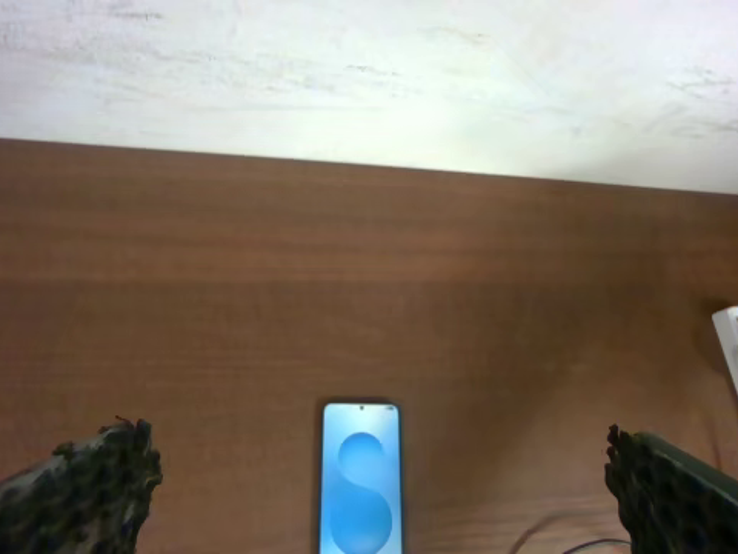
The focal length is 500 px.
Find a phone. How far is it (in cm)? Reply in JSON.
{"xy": [359, 448], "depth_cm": 46.2}
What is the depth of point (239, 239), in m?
0.519
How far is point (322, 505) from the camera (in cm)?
43.6
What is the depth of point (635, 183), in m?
0.713
